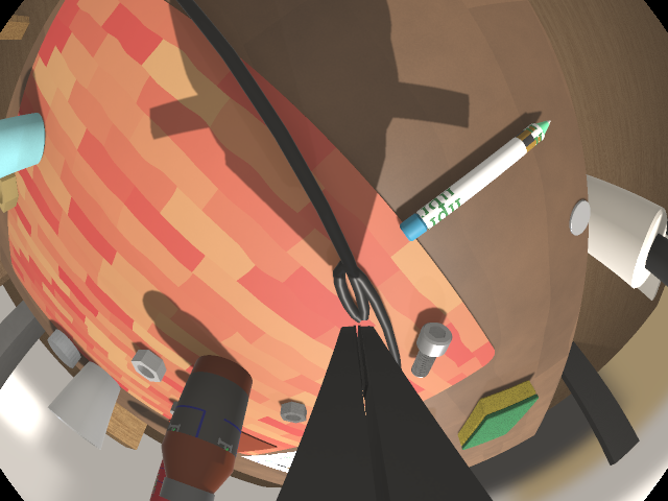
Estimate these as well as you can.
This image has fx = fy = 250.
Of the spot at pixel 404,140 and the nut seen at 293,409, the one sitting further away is the nut seen at 293,409.
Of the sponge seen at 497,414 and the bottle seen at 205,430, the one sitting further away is the sponge.
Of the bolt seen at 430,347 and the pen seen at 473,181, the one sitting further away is the bolt.
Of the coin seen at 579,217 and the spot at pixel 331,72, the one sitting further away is the coin seen at 579,217.
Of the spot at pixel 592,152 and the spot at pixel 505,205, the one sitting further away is the spot at pixel 592,152.
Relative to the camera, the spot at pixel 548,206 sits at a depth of 10 cm.
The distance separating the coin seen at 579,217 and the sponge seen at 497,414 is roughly 19 cm.
